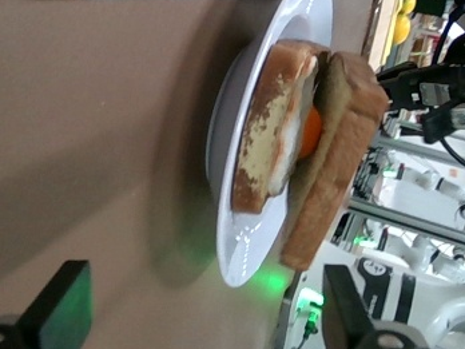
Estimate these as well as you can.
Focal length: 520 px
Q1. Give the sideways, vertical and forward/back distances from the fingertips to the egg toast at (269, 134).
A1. right by 1.0 inches, up by 1.4 inches, forward by 4.7 inches

